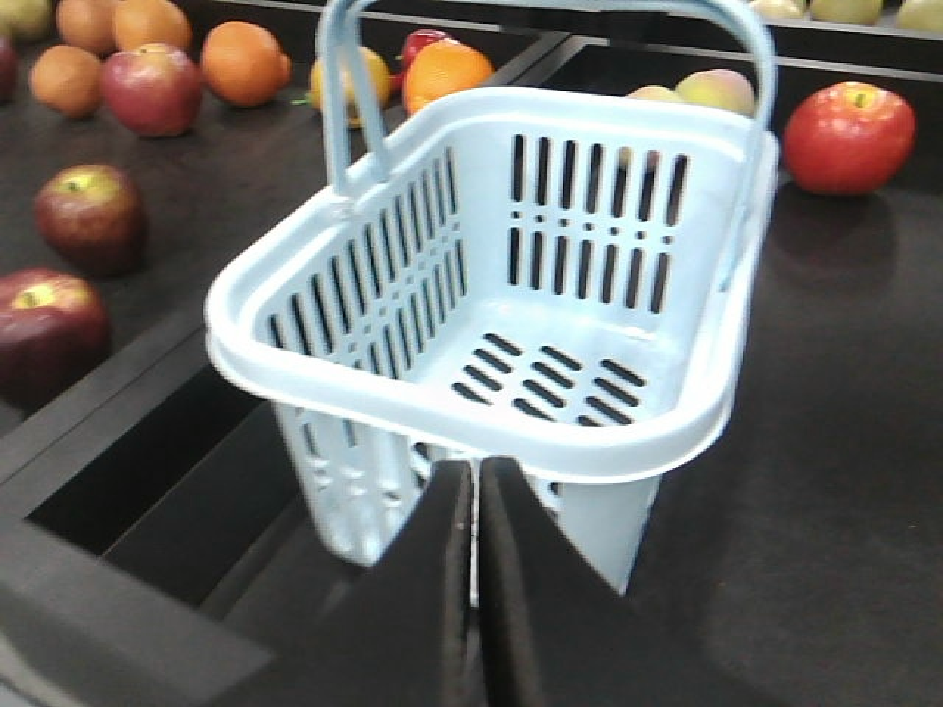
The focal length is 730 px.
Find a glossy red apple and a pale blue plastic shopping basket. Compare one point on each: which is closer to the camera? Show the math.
Glossy red apple: pixel (847, 136), depth ≈ 58.9 cm
Pale blue plastic shopping basket: pixel (386, 251), depth ≈ 40.6 cm
Depths: 40.6 < 58.9
Answer: pale blue plastic shopping basket
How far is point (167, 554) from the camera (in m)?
0.350
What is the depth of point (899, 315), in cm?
51.3
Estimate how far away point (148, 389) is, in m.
0.358
